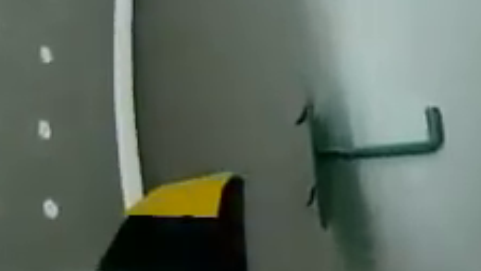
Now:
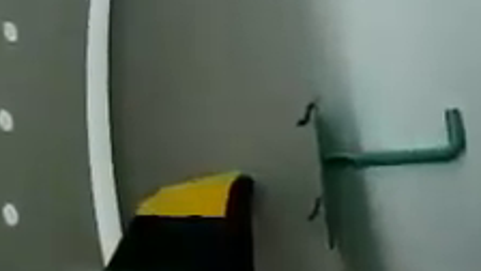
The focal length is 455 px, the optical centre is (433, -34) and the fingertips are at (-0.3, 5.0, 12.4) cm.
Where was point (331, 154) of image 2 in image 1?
[324, 148]
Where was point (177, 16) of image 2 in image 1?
[192, 29]
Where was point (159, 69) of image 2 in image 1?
[179, 78]
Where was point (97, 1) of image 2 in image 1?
[120, 16]
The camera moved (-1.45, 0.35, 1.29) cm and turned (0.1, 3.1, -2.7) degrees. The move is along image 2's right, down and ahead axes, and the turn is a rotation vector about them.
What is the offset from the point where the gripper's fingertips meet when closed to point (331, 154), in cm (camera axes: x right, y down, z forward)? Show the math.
Same point in image 1: (324, 148)
Lens distortion: significant, but it mostly cancels in the depth
Corrected for the turn = (324, 148) rotated by (-0.1, -3.1, 2.7) degrees = (289, 146)
Disparity in x = 289 - 331 = -42 px
Pixels from centre = 289 - 433 = -144 px
Depth = (focal length * move right - pixels from centre * move ahead) / disparity = (455 * (-1.45) - (-144) * 1.29) / (-42) = (-659.75 - (-185.76)) / (-42) = -473.99 / (-42) = 11.3 cm
Right of the camera: about -2.7 cm
Down from the camera: about 5.0 cm
From the fingertips = (right, down, depth) - fingertips = (-2.7, 5.0, 11.3) - (-0.3, 5.0, 12.4) = (-2.4, 0.0, -1.1) cm
Would the fingertips close on that exact spot? maybe
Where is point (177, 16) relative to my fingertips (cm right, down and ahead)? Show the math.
Same point in image 1: (192, 29)
Lens distortion: significant, but it mostly cancels in the depth
Corrected for the turn = (192, 29) rotated by (-0.1, -3.1, 2.7) degrees = (157, 19)
Disparity in x = 157 - 177 = -20 px
Pixels from centre = 157 - 433 = -276 px
Depth = (focal length * move right - pixels from centre * move ahead) / disparity = (455 * (-1.45) - (-276) * 1.29) / (-20) = (-659.75 - (-356.04)) / (-20) = -303.71 / (-20) = 15.2 cm
Right of the camera: about -9.7 cm
Down from the camera: about 1.9 cm
From the fingertips = (right, down, depth) - fingertips = (-9.7, 1.9, 15.2) - (-0.3, 5.0, 12.4) = (-9.4, -3.1, 2.8) cm
Would the fingertips close on that exact spot? no
